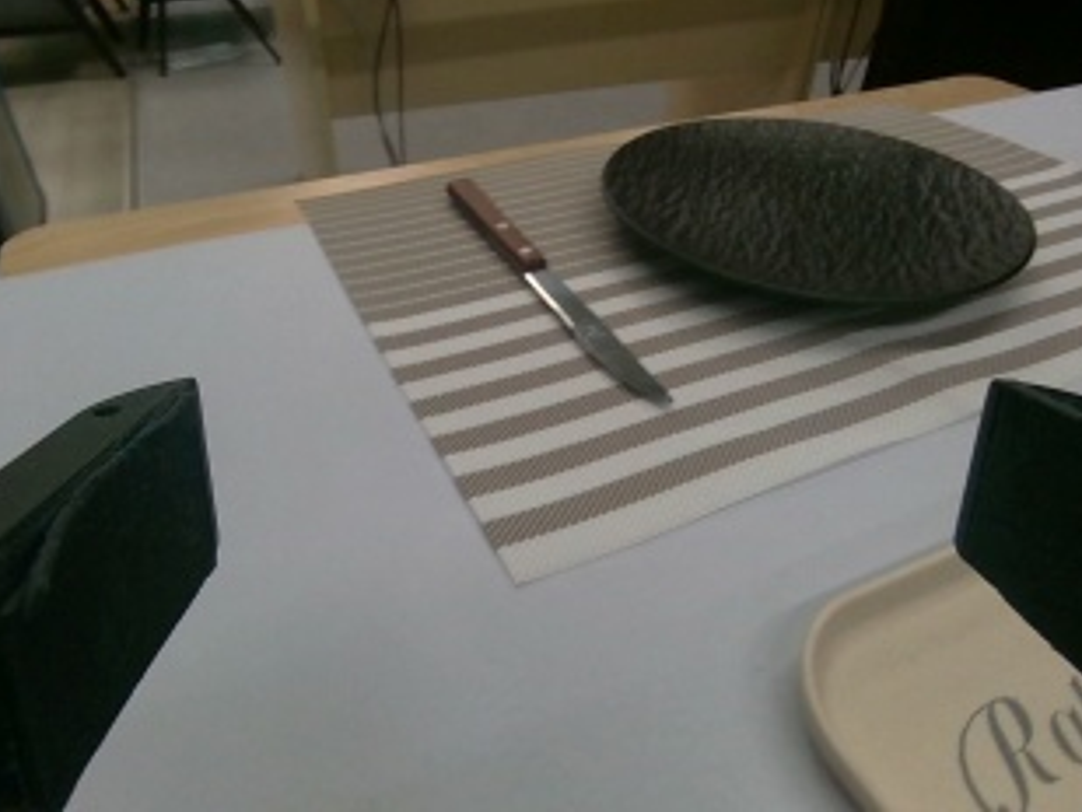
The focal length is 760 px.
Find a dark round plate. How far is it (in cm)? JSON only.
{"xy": [817, 208], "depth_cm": 40.6}
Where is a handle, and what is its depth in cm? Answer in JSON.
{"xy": [505, 239], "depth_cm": 37.4}
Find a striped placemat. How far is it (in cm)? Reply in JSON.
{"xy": [590, 470], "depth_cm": 26.4}
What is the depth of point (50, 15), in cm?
261.6
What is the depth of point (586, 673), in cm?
20.5
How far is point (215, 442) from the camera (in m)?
0.275
